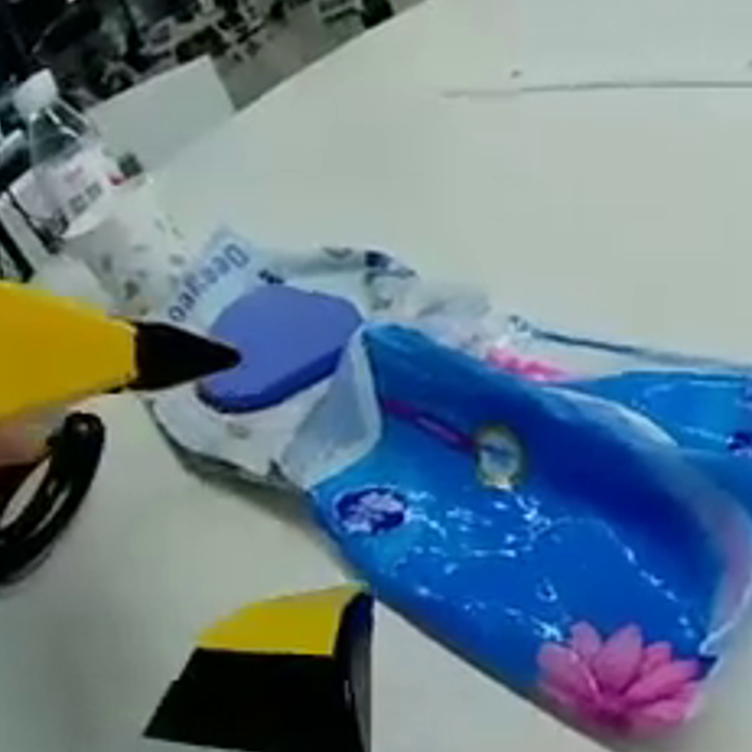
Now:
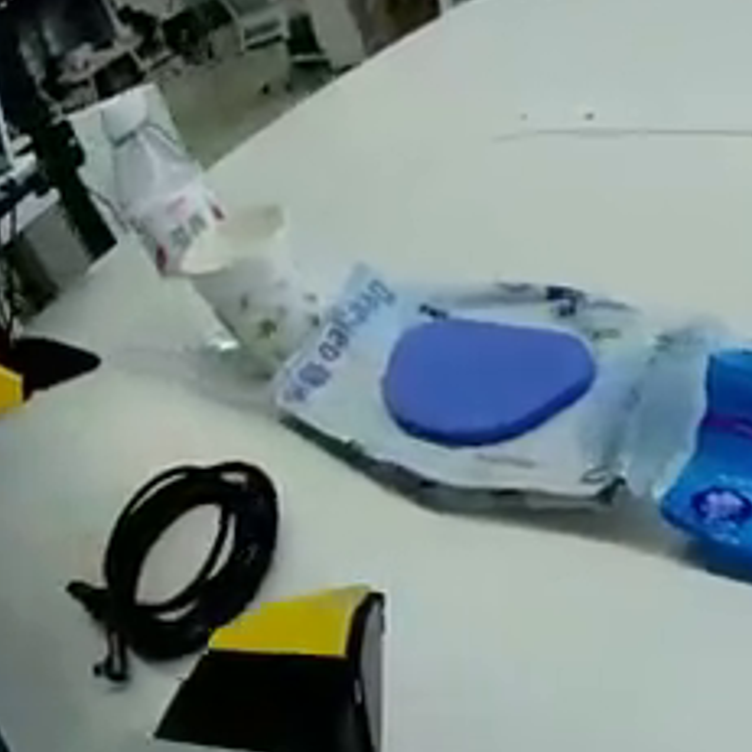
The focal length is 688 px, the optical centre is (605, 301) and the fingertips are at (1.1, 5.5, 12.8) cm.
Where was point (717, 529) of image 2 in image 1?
[355, 537]
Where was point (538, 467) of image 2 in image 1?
[249, 440]
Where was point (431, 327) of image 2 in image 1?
[261, 292]
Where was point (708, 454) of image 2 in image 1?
[390, 447]
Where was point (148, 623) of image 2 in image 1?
out of view
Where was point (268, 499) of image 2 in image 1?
[95, 451]
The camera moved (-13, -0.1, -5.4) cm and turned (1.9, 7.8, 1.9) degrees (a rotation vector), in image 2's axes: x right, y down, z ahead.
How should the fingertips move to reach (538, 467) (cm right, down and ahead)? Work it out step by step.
Match in image 1: (249, 440)
Lens distortion: too large to triangulate
Estimated depth ≈ 26.0 cm
Right of the camera = (x - centre x) × depth / focal length = (538 - 605) × 26.0 / 688 = -2.5 cm
Down from the camera = (y - centre y) × depth / focal length = (467 - 301) × 26.0 / 688 = 6.3 cm
From the fingertips = (right, down, depth) - fingertips = (-2.5, 6.3, 26.0) - (1.1, 5.5, 12.8) = (-3.6, 0.8, 13.2) cm
Between the fingers? no
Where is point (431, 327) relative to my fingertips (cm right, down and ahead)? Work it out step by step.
Match in image 1: (261, 292)
Lens distortion: too large to triangulate
Estimated depth ≈ 34.9 cm
Right of the camera ≈ -9.0 cm
Down from the camera ≈ 1.4 cm
From the fingertips = (right, down, depth) - fingertips = (-9.0, 1.4, 34.9) - (1.1, 5.5, 12.8) = (-10.1, -4.1, 22.1) cm
Between the fingers? no
